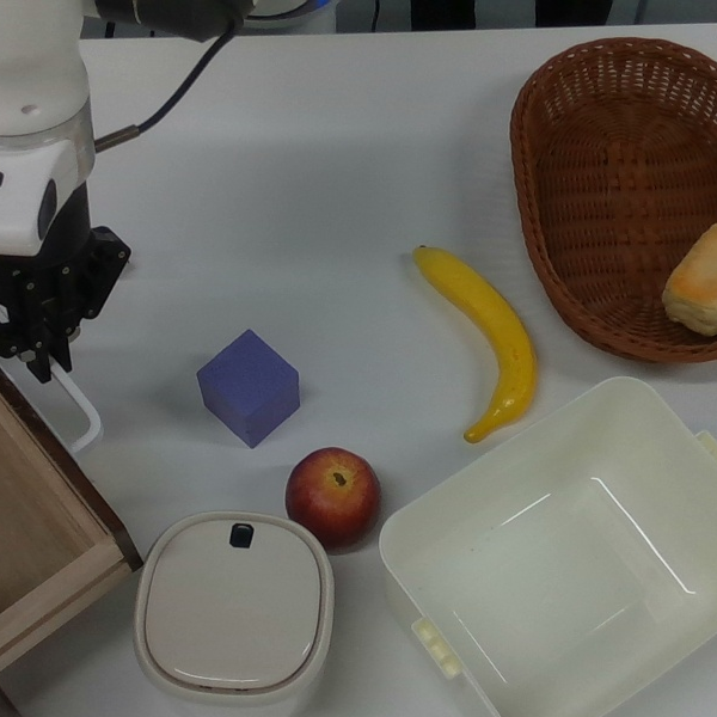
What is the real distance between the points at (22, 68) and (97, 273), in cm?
20.5
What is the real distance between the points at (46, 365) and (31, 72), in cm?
25.3
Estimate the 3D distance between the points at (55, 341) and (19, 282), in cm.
8.1
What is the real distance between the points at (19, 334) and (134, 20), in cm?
22.0
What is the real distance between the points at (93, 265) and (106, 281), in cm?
1.3
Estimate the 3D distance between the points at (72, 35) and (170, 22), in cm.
7.3
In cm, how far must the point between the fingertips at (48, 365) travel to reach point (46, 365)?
2.1
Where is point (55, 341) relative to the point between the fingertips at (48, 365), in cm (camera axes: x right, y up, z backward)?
1.1, 1.5, 2.1
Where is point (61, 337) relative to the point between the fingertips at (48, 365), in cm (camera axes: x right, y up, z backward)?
1.7, 1.7, 2.9
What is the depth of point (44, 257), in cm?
63.0
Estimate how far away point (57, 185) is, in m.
0.574
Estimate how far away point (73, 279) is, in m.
0.684
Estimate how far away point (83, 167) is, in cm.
59.7
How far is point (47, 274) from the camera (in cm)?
67.7
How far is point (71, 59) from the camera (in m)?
0.547
